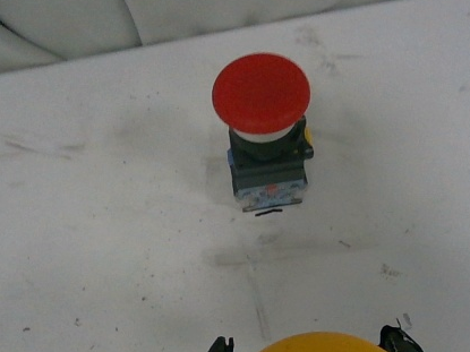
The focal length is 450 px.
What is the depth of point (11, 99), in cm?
28.2
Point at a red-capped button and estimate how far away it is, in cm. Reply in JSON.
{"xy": [259, 94], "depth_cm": 17.8}
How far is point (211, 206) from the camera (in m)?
0.244
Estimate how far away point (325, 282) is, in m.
0.223
